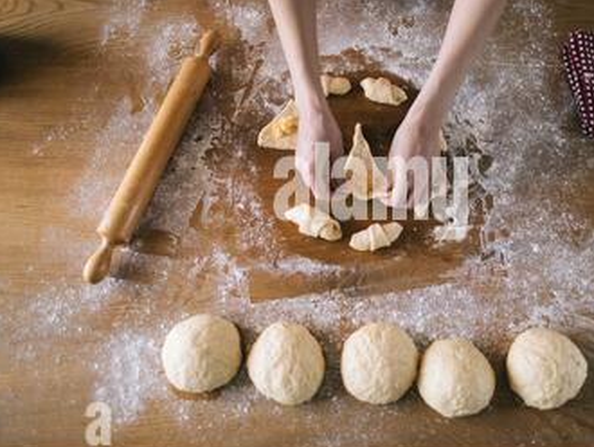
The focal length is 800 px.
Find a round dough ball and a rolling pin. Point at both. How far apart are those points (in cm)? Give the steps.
Round dough ball: pixel (546, 368), depth ≈ 111.4 cm
Rolling pin: pixel (152, 157), depth ≈ 122.4 cm
Offset across the image ≈ 65.7 cm
Depth offset = 122.4 - 111.4 = 11.0 cm
Distance = sqrt(offset across the image^2 + depth offset^2) = sqrt(65.7^2 + 11.0^2) = 66.6 cm
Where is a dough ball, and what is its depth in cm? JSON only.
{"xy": [287, 363], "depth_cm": 111.9}
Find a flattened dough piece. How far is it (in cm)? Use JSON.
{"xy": [364, 170], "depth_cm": 125.9}
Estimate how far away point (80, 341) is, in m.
1.172
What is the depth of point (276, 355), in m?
1.130
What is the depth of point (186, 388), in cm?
113.7
